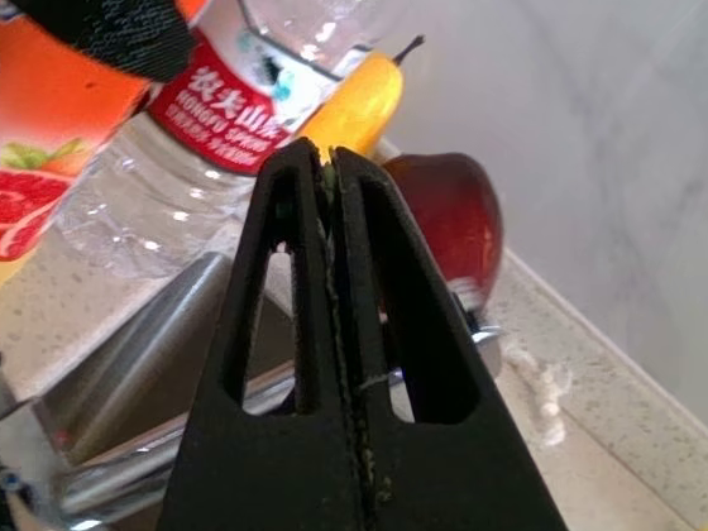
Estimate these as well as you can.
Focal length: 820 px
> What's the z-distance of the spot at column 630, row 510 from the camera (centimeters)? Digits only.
46.5
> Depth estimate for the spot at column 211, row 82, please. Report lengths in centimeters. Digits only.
24.6
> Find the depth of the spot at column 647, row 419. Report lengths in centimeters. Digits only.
49.5
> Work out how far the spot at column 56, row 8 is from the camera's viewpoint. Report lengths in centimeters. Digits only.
17.2
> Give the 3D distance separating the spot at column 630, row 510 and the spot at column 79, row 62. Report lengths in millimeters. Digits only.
394
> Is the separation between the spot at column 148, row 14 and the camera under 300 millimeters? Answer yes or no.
yes
